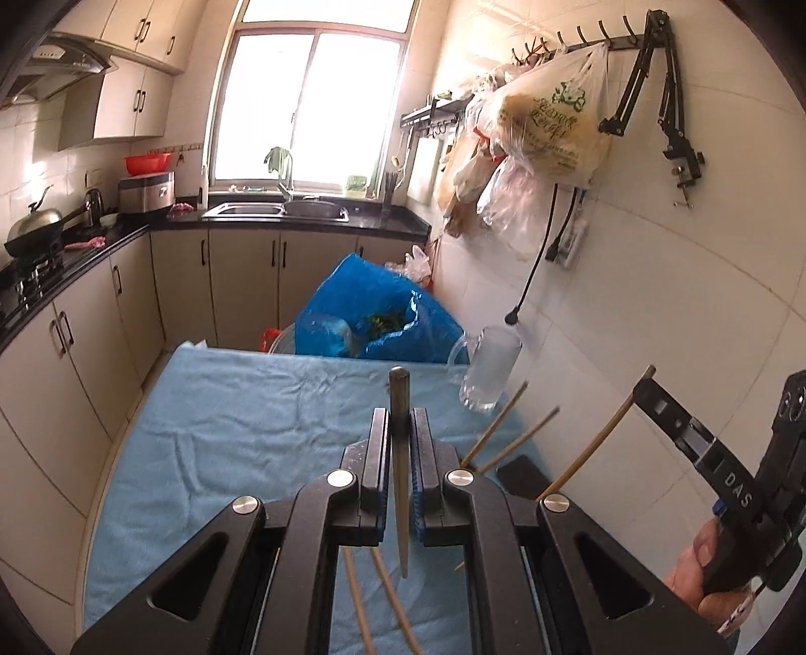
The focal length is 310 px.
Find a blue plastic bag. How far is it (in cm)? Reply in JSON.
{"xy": [373, 313], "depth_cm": 91.9}
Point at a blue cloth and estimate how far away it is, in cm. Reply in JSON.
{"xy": [242, 429], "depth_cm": 43.0}
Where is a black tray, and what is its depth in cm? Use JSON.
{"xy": [522, 474], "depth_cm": 45.6}
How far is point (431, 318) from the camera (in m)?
0.82
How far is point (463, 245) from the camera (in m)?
1.12
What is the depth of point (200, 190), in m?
1.34
